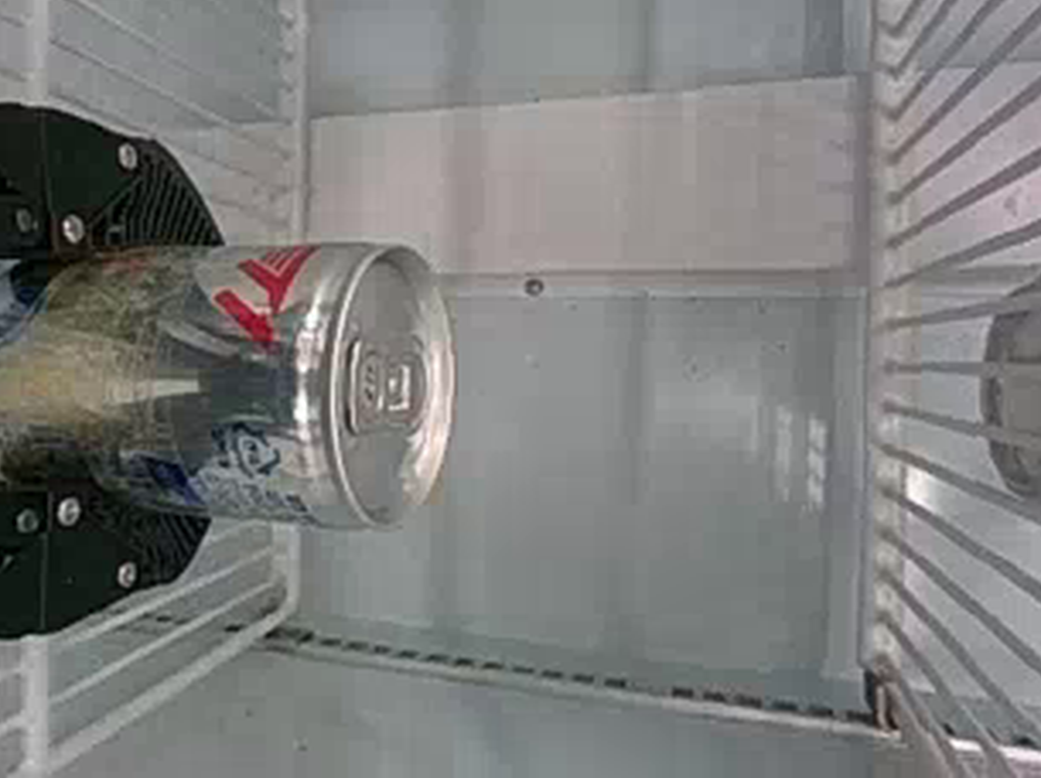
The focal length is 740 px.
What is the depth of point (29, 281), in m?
0.135
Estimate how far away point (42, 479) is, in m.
0.134
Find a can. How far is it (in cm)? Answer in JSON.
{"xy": [220, 377], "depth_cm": 11.9}
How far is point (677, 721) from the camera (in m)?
0.307
